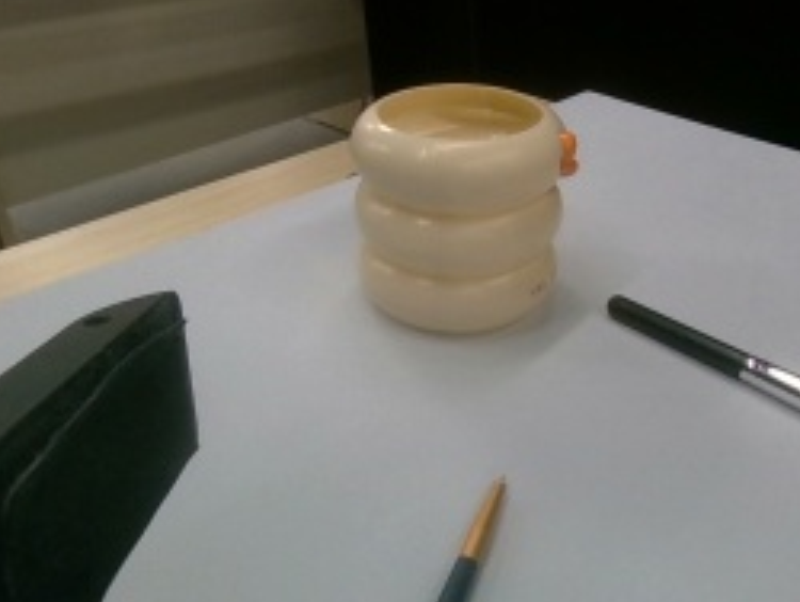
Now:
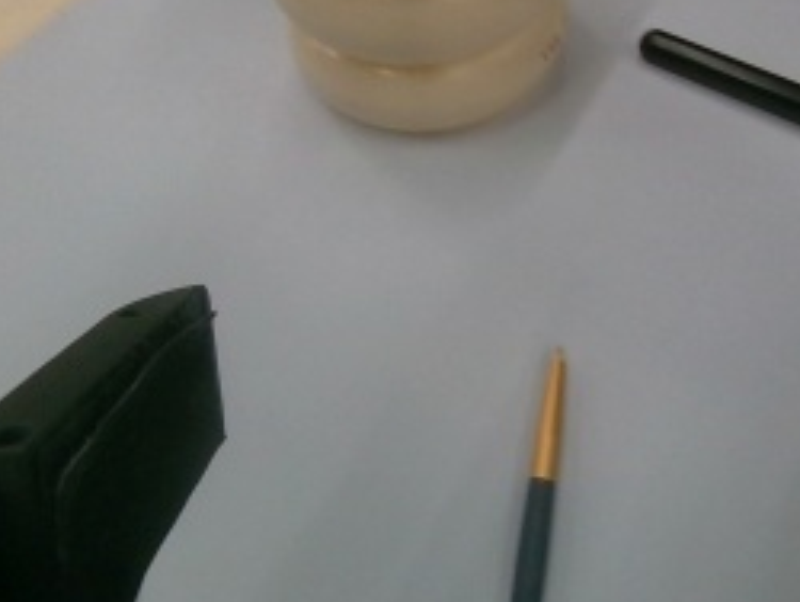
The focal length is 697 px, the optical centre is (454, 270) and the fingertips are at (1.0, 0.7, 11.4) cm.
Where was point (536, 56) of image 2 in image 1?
[527, 291]
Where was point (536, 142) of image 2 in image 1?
[519, 353]
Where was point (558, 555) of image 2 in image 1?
out of view
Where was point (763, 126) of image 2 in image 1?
[692, 368]
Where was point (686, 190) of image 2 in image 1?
[626, 398]
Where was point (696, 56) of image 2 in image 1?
[648, 316]
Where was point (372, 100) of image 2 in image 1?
[405, 301]
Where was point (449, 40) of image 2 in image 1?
[466, 259]
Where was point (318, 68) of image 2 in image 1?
[374, 280]
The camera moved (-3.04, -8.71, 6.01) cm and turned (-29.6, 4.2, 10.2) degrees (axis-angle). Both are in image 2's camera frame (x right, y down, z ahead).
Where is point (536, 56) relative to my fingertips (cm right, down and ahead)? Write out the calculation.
Same point in image 1: (527, 291)
Lens distortion: small
Corrected for the turn = (527, 291) rotated by (29.6, -4.2, -10.2) degrees = (448, -107)
Parallax in y = -107 - 56 = -163 px
Pixels from centre = -107 - 270 = -377 px
Depth = (focal length * move down - pixels from centre * move ahead) / parallax = (697 * (-8.71) - (-377) * 6.01) / (-163) = (-6070.87 - (-2265.77)) / (-163) = -3805.1 / (-163) = 23.3 cm
Right of the camera = (x - centre x) * depth / focal length = (536 - 454) * 23.3 / 697 = 2.7 cm
Down from the camera = (y - centre y) * depth / focal length = (56 - 270) * 23.3 / 697 = -7.2 cm
Offset = (right, down, depth) - fingertips = (2.7, -7.2, 23.3) - (1.0, 0.7, 11.4) = (1.7, -7.9, 11.9) cm
Between the fingers? no
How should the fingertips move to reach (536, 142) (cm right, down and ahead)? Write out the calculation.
Same point in image 1: (519, 353)
Lens distortion: small
Corrected for the turn = (519, 353) rotated by (29.6, -4.2, -10.2) degrees = (450, -30)
Parallax in y = -30 - 142 = -172 px
Pixels from centre = -30 - 270 = -300 px
Depth = (focal length * move down - pixels from centre * move ahead) / parallax = (697 * (-8.71) - (-300) * 6.01) / (-172) = (-6070.87 - (-1803)) / (-172) = -4267.87 / (-172) = 24.8 cm
Right of the camera = (x - centre x) * depth / focal length = (536 - 454) * 24.8 / 697 = 2.9 cm
Down from the camera = (y - centre y) * depth / focal length = (142 - 270) * 24.8 / 697 = -4.6 cm
Offset = (right, down, depth) - fingertips = (2.9, -4.6, 24.8) - (1.0, 0.7, 11.4) = (1.9, -5.3, 13.4) cm
Between the fingers? no
